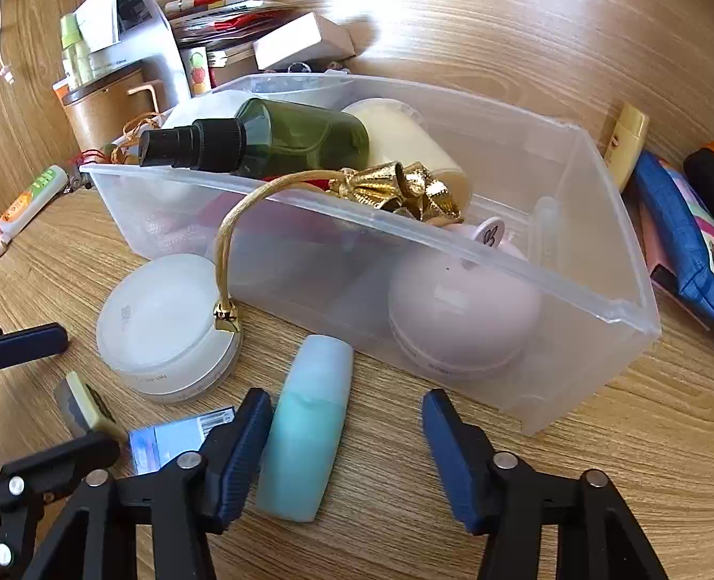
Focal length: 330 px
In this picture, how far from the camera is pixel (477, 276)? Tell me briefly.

Roughly 7.5 cm.

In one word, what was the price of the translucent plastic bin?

Unknown

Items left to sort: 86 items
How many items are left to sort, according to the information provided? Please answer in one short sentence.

There are 86 items left to sort.

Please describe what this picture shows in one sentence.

A robotic gripper is positioned over a wooden surface beside a small teal bottle, a round white container and a translucent plastic bin holding assorted items.

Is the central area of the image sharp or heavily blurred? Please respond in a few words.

Reasonably sharp

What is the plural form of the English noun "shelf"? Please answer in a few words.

The plural is "shelves"

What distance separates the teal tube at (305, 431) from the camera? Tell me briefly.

Maybe 10.3 cm.

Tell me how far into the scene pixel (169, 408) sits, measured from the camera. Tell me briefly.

Close to 11.9 cm.

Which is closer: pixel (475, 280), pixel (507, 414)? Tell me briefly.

The closer one is pixel (475, 280).

